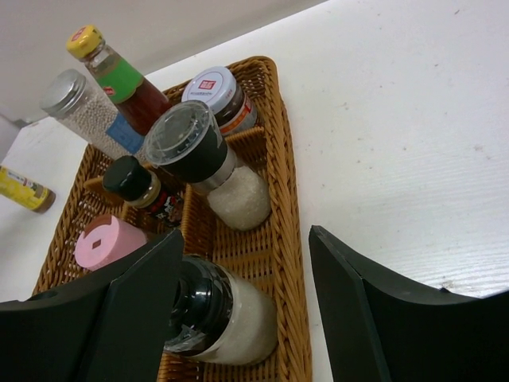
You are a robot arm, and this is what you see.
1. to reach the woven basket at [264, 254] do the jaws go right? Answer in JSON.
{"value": true}
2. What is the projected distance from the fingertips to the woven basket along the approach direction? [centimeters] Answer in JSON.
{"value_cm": 7.0}
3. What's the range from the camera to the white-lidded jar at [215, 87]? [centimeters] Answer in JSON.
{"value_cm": 31.4}
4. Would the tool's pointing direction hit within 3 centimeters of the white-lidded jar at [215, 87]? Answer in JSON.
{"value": false}
